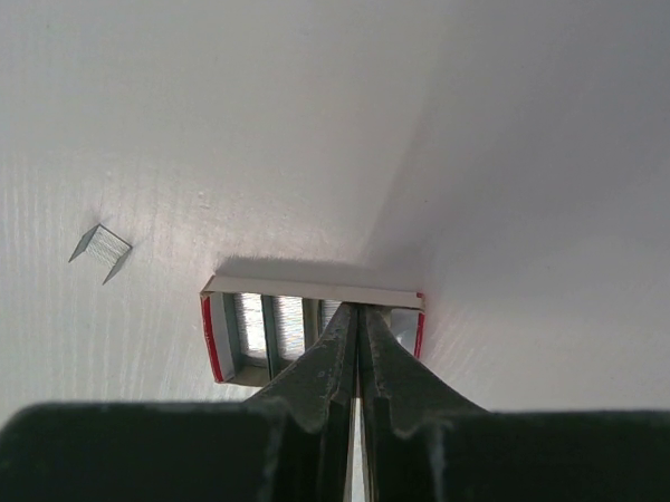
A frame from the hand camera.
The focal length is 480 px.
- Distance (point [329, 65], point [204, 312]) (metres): 0.083
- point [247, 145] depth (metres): 0.133
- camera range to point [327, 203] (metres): 0.137
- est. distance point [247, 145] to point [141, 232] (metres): 0.047
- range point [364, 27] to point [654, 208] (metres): 0.088
